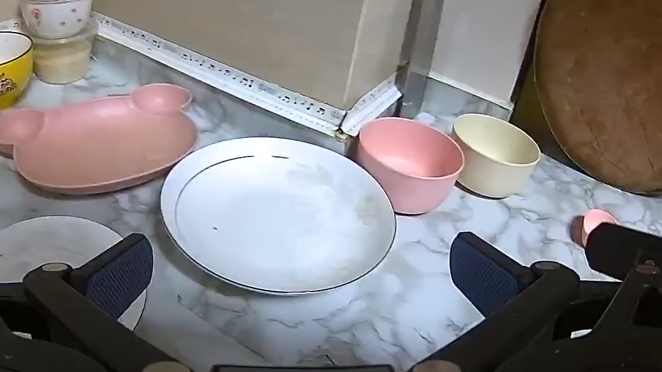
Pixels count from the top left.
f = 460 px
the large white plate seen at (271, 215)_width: 20.2 centimeters
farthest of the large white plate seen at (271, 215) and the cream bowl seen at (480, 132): the cream bowl
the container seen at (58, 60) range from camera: 56.2 centimeters
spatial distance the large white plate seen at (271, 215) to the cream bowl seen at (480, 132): 29.3 centimeters
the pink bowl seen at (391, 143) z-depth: 50.8 centimeters
